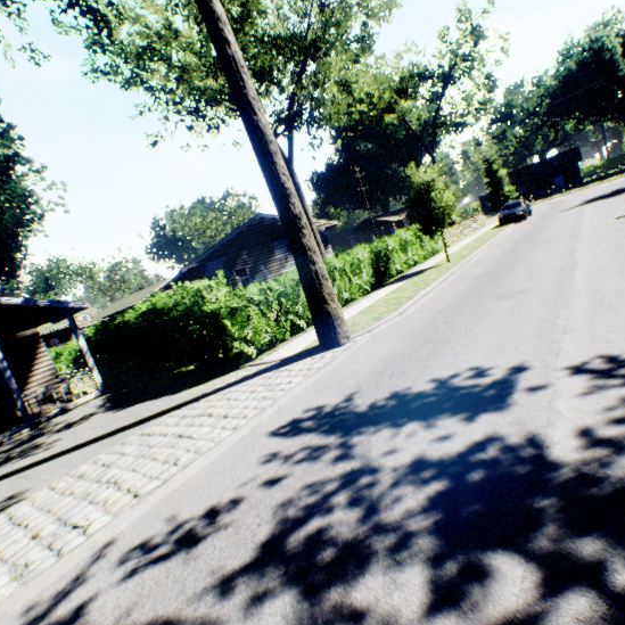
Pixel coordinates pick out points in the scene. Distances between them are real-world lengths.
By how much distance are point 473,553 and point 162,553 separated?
10.2 feet

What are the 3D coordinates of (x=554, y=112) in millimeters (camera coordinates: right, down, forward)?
(41938, -34671, 62359)

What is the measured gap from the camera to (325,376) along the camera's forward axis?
25.2 feet

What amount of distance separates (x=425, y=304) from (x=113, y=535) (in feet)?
31.2

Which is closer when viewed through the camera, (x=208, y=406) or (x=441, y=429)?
(x=441, y=429)

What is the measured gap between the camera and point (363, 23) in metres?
18.9

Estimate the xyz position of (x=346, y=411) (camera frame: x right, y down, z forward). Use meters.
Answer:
(0.53, 1.55, 5.72)

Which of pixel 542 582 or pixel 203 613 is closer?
pixel 542 582

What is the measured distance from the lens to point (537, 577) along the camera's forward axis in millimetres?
2397

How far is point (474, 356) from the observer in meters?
6.13

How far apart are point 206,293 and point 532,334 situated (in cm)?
894

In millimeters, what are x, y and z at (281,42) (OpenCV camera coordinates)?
(-1813, -15867, 21207)

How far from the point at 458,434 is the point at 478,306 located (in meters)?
5.61

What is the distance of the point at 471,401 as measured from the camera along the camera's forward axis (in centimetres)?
478

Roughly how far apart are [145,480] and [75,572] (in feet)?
5.22

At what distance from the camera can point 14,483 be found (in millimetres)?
7831

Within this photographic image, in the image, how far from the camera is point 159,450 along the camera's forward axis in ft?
21.7

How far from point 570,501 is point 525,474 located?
1.44ft

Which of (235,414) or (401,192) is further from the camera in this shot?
(401,192)

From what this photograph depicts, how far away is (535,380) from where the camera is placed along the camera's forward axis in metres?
4.75

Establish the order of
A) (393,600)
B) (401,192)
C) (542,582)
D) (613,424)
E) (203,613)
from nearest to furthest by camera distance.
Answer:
(542,582) < (393,600) < (203,613) < (613,424) < (401,192)

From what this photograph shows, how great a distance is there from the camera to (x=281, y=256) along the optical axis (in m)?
27.1

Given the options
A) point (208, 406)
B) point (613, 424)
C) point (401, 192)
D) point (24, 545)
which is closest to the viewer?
point (613, 424)
